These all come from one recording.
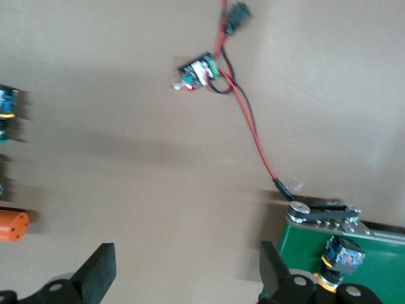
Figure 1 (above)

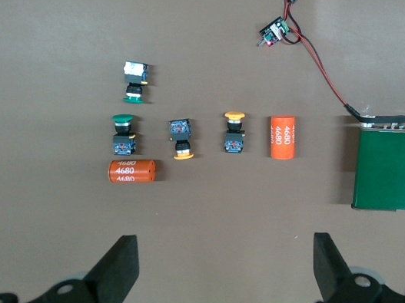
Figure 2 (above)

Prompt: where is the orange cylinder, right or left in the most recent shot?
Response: right

